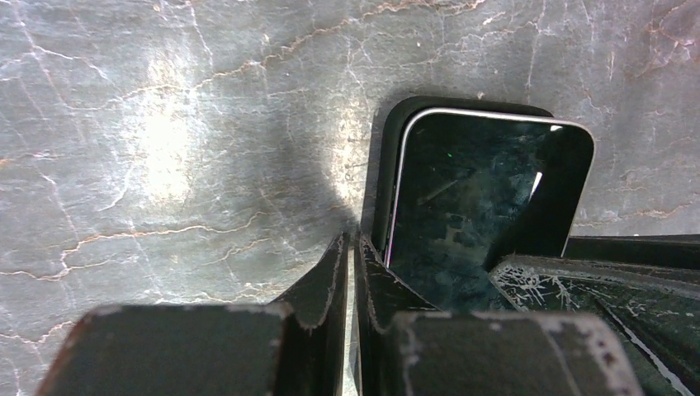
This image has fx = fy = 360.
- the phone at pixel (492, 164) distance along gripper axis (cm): 1.6
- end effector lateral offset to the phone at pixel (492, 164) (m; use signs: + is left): -0.054
